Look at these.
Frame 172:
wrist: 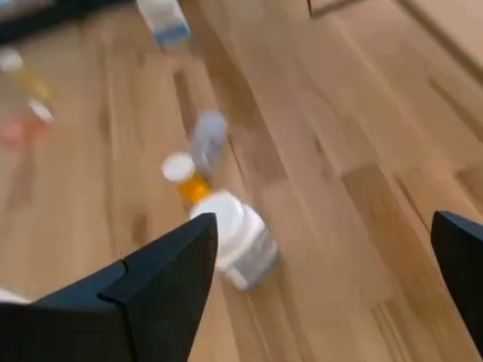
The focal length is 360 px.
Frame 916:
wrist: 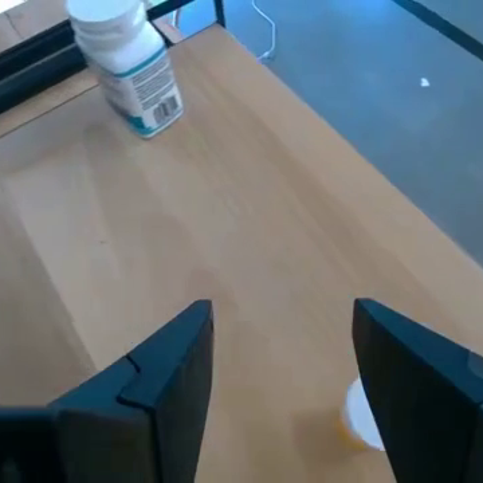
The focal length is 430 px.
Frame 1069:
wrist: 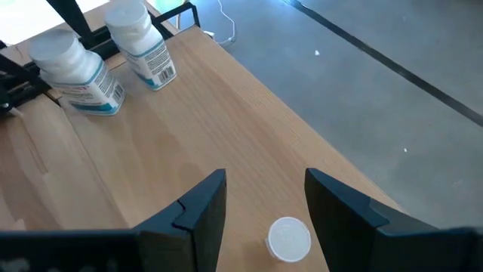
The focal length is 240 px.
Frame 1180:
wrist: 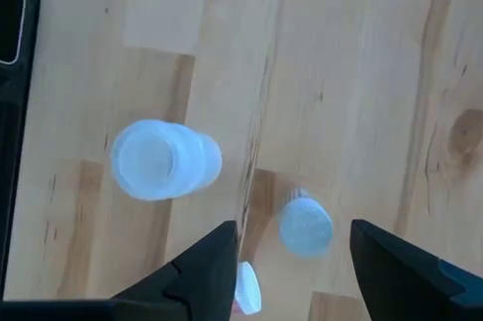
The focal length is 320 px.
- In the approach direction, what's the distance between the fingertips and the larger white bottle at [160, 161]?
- 0.017 meters.
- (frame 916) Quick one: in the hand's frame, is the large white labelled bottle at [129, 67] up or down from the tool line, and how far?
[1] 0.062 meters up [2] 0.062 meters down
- [1] 0.062 meters up
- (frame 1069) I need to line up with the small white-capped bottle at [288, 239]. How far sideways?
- 0.016 meters right.
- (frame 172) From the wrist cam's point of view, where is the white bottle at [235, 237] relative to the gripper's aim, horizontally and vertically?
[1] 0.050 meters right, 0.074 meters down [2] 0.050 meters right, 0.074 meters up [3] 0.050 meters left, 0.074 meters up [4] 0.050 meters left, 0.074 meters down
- [4] 0.050 meters left, 0.074 meters down
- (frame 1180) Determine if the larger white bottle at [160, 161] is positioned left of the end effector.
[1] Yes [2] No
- [1] Yes
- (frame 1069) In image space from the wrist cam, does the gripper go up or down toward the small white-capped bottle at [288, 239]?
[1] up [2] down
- [2] down
